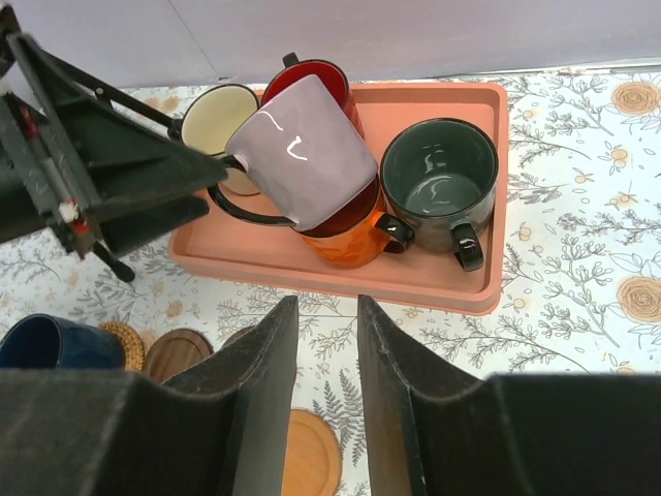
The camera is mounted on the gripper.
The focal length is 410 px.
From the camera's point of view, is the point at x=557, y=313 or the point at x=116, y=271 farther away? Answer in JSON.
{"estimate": "point at x=116, y=271"}
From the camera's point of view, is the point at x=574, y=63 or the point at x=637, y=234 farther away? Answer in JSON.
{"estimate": "point at x=574, y=63"}
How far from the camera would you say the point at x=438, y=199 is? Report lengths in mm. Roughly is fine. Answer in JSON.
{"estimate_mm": 385}
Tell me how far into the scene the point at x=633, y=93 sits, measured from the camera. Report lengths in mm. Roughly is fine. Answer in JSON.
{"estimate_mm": 395}
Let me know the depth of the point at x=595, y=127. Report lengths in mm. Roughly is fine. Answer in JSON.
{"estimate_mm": 395}
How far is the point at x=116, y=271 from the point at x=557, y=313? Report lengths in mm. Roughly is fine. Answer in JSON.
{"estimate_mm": 469}
